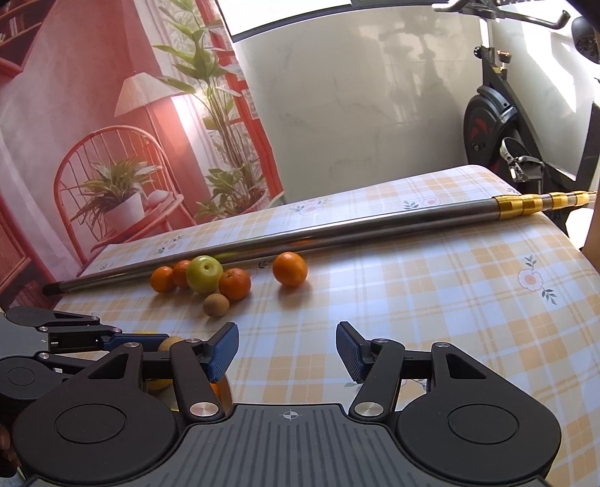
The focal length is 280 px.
Does the surface at [229, 129] lie farther from the camera than the surface at [93, 111]? (yes/no) Answer: Yes.
How far does the camera sit from the surface at [446, 47] (cm)? Answer: About 87.7cm from the camera.
How far away does the surface at [346, 373] sit from the point where this was shot (cm)? Answer: Looks like 20.5cm.
How far does the camera sit from the surface at [216, 190] (cm)? Answer: Close to 104.1cm.
Which is the more distant of the surface at [183, 318] and the surface at [155, 87]? Answer: The surface at [155, 87], I'd say.
